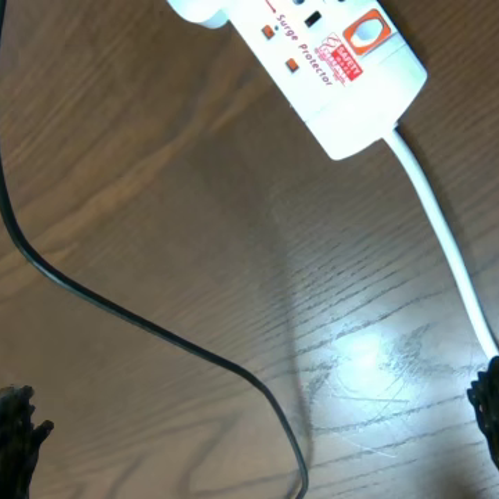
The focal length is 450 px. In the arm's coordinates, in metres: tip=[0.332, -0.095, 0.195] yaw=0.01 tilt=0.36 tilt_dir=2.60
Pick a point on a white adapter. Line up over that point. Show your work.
White adapter: at (327, 43)
Spot straight below the gripper: (339, 226)
Error right in the picture ≈ -0.008 m
Error up in the picture ≈ 0.104 m
Picture right, in the arm's axes = (cos(yaw), sin(yaw)) = (cos(0.01), sin(0.01)) = (1.000, 0.010)
Picture up, in the arm's axes = (-sin(yaw), cos(yaw)) = (-0.010, 1.000)
Move = error right * picture right + error up * picture up = -0.008 * (1.000, 0.010) + 0.104 * (-0.010, 1.000) = (-0.009, 0.104) m
Target = tip + move = (0.332, -0.095) + (-0.009, 0.104) = (0.323, 0.009) m
Distance to move = sqrt((-0.009)^2 + 0.104^2) = 0.104 m
Lined up before the move (within 0.02 m)? 0.104 >= 0.02, so no
